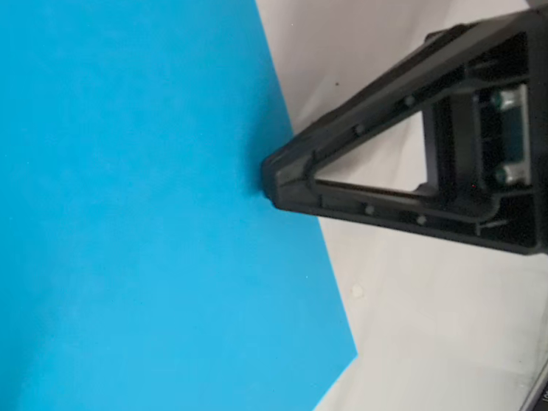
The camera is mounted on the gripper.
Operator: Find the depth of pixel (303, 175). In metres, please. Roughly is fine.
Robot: 0.18 metres from the camera.
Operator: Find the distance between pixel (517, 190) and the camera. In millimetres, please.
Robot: 182 millimetres or so.
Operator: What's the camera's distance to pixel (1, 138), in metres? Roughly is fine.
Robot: The camera is 0.11 metres from pixel (1, 138).
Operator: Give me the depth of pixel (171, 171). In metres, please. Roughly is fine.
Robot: Around 0.16 metres.
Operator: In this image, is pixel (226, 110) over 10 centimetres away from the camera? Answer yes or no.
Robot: yes
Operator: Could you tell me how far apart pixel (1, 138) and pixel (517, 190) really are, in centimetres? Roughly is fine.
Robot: Roughly 15 centimetres.
